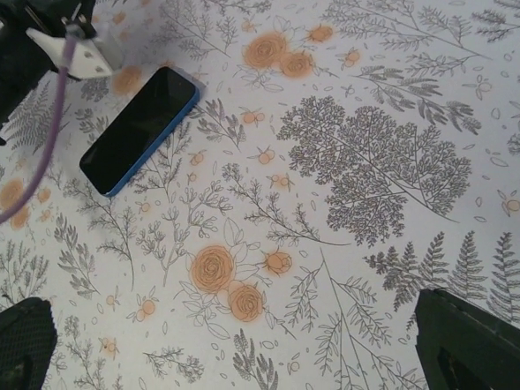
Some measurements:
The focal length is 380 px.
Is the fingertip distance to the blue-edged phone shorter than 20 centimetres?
no
